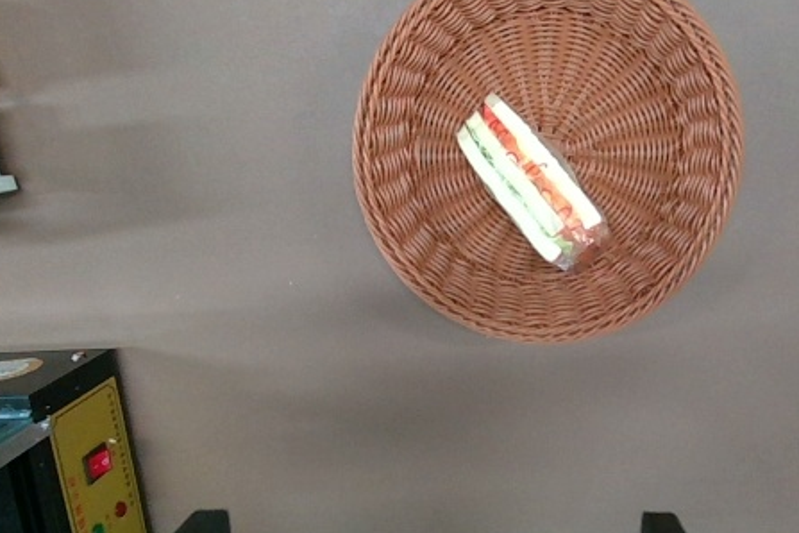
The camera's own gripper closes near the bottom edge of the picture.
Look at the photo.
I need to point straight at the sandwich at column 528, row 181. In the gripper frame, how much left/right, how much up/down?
right 3.9 cm, up 8.1 cm

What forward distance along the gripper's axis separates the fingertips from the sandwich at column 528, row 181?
roughly 34.3 cm

